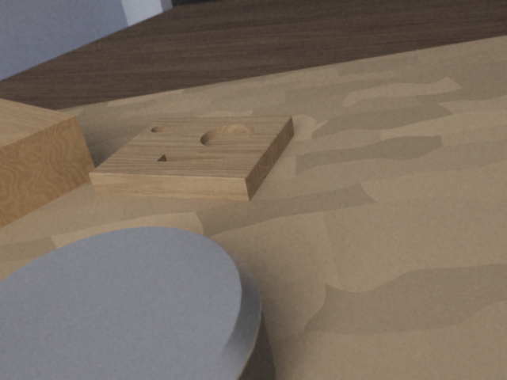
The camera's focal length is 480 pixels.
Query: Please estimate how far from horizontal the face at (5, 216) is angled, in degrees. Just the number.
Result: 90
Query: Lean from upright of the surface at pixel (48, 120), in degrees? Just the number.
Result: 90
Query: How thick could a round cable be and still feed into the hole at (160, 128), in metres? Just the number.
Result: 0.012
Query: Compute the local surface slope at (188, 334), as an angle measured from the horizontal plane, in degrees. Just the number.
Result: 0
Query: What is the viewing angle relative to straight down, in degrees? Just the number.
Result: 61
